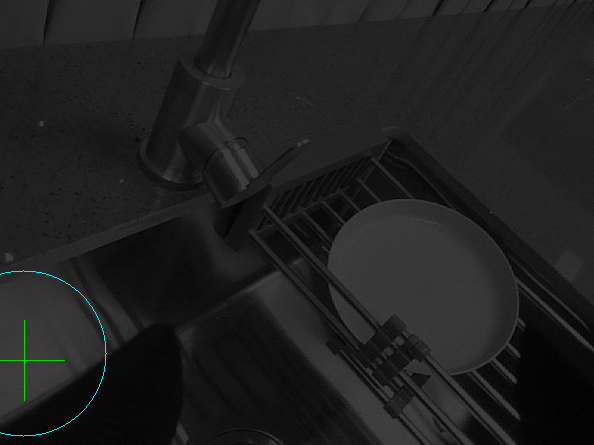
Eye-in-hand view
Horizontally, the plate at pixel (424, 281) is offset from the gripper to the right.
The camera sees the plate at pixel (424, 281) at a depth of 55.5 centimetres.
